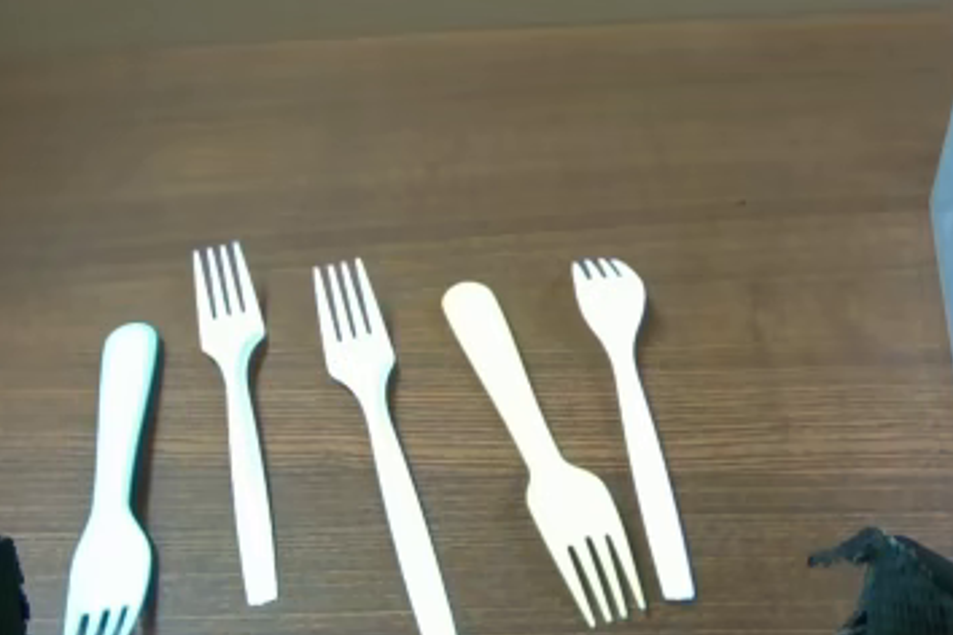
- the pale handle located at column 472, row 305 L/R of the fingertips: right
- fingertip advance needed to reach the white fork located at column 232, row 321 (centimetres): 25.6
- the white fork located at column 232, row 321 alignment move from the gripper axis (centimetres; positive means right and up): -9.2, -11.3
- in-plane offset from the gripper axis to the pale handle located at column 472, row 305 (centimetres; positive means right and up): 1.1, -10.5
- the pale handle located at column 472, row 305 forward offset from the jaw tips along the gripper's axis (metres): 0.255
